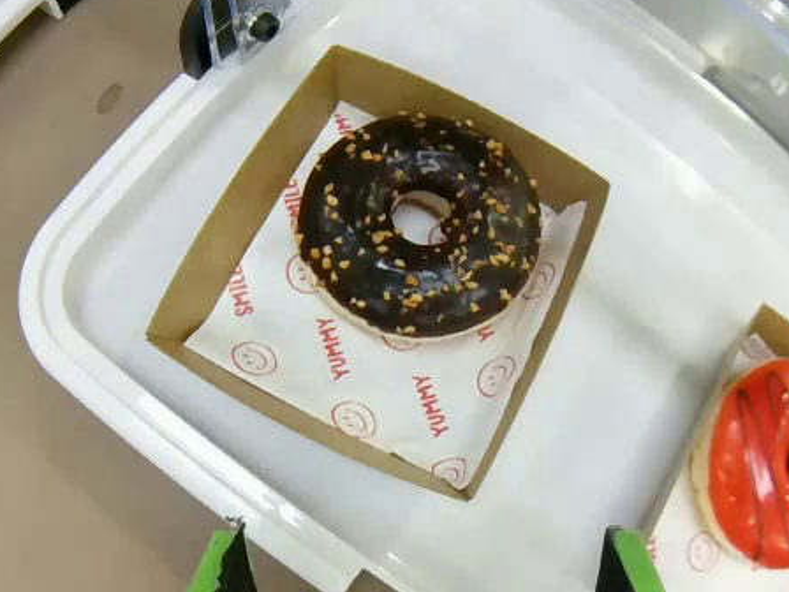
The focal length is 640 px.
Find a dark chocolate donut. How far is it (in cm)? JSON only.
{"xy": [405, 288], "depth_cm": 21.9}
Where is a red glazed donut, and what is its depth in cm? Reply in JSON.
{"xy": [777, 467], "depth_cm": 22.6}
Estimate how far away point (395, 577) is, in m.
0.234
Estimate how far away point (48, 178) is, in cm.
24.8
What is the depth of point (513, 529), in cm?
24.6
